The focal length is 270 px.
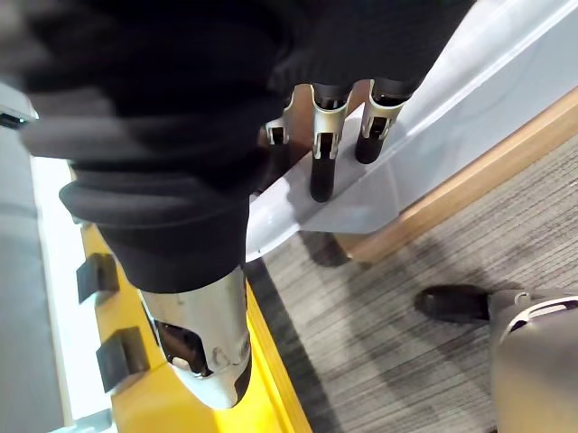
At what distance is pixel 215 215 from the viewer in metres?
0.06

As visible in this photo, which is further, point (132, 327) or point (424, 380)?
point (132, 327)

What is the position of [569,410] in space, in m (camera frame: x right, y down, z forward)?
(0.170, 0.110, 0.156)

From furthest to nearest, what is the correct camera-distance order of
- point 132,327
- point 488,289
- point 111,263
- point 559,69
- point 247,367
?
1. point 111,263
2. point 132,327
3. point 488,289
4. point 559,69
5. point 247,367

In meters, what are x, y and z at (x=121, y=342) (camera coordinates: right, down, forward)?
(-0.350, 0.253, 0.598)

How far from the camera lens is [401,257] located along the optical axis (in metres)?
0.58

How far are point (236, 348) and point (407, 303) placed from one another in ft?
1.87

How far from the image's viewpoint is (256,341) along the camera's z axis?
0.49 metres

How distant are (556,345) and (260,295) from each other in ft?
2.00

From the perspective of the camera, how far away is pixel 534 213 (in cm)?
49.2

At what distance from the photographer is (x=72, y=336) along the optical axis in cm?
89.4

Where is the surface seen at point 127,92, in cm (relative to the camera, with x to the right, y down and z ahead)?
(-2.2, -1.9, 4.0)

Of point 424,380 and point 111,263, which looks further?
point 111,263

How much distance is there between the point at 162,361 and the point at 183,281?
61.6cm

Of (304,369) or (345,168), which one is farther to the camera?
(304,369)

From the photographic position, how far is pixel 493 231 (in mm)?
516

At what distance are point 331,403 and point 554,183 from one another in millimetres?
611

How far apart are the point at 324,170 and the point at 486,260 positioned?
527 millimetres

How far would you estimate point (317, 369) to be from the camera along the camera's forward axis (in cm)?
63.4

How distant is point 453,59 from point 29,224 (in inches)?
53.39

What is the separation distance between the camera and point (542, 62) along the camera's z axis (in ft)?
0.66

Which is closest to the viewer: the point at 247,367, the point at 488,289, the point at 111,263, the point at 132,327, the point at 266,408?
the point at 247,367

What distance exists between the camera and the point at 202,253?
6.1 centimetres
